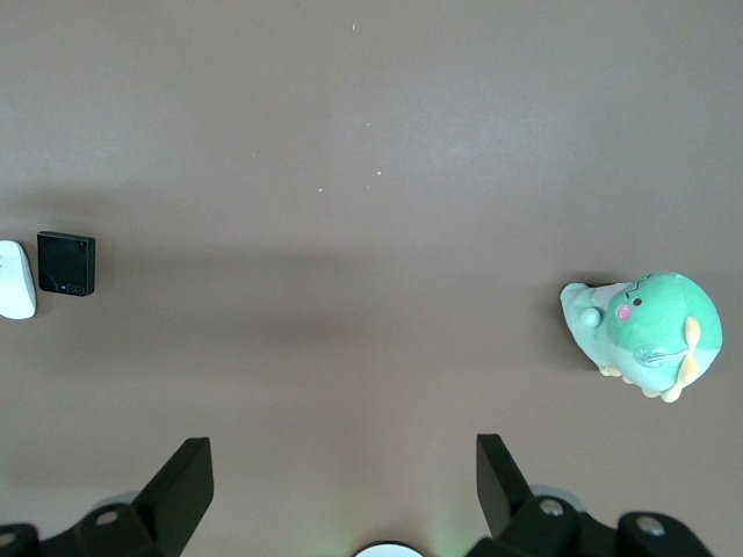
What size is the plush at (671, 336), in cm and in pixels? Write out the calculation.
Actual size ≈ 15.3 cm
Endpoints: (581, 348), (721, 330)
Size in pixels = √((721 − 581)² + (348 − 330)²) = 141 px
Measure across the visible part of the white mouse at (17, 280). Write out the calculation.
Actual size ≈ 10.7 cm
Endpoints: (17, 244), (17, 318)
Size in pixels = 318 − 244 = 74 px
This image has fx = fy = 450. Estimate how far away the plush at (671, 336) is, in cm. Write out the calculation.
Distance from the camera = focal length × actual size / size in pixels = 450 × 15.3 / 141 = 48.8 cm
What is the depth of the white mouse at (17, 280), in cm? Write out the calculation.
Distance from the camera = focal length × actual size / size in pixels = 450 × 10.7 / 74 = 65.1 cm
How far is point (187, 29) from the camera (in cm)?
56.4
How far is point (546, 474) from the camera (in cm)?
66.5
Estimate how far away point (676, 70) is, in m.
0.544
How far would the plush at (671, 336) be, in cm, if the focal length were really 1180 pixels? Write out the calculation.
Distance from the camera = focal length × actual size / size in pixels = 1180 × 15.3 / 141 = 128.0 cm
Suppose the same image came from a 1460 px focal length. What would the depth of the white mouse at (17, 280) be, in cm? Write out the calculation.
Distance from the camera = focal length × actual size / size in pixels = 1460 × 10.7 / 74 = 211.1 cm
